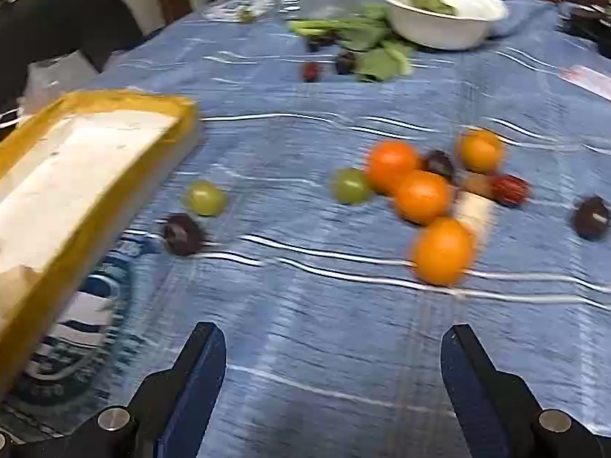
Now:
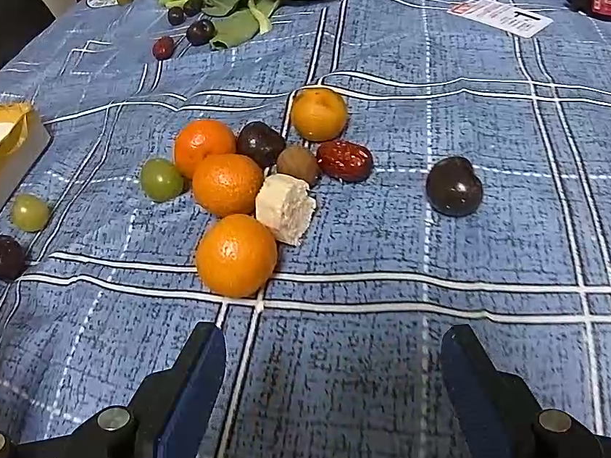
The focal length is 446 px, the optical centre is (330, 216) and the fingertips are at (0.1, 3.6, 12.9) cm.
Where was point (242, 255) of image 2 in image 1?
[458, 253]
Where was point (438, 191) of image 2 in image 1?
[582, 220]
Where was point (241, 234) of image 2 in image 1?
[457, 236]
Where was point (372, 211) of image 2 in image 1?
[531, 230]
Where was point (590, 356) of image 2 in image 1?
out of view
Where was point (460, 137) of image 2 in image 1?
[587, 181]
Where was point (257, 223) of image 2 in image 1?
[464, 229]
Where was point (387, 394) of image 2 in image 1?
[561, 359]
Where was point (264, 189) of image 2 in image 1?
[461, 203]
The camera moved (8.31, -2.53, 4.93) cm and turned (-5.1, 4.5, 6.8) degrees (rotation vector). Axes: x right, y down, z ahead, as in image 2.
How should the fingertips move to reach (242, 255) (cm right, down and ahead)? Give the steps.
Same point in image 1: (458, 253)
Lens distortion: small
Corrected for the turn = (458, 253) rotated by (5.1, -4.5, -6.8) degrees = (422, 200)
Shift in x = 422 - 242 = 180 px
Pixels from centre = 422 - 330 = 92 px
Depth = (focal length × move right - pixels from centre × move ahead) / shift = (446 × 8.31 - 92 × 4.93) / 180 = (3706.26 - 453.56) / 180 = 3252.7 / 180 = 18.1 cm
Right of the camera = (x - centre x) × depth / focal length = (242 - 330) × 18.1 / 446 = -3.6 cm
Down from the camera = (y - centre y) × depth / focal length = (255 - 216) × 18.1 / 446 = 1.6 cm
Offset = (right, down, depth) - fingertips = (-3.6, 1.6, 18.1) - (0.1, 3.6, 12.9) = (-3.7, -2.0, 5.2) cm
Between the fingers? no
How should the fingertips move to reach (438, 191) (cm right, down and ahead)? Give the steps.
Same point in image 1: (582, 220)
Lens distortion: too large to triangulate
Depth ≈ 20.0 cm
Right of the camera ≈ 5.0 cm
Down from the camera ≈ -1.1 cm
Offset = (right, down, depth) - fingertips = (5.0, -1.1, 20.0) - (0.1, 3.6, 12.9) = (4.9, -4.7, 7.1) cm
Between the fingers? no
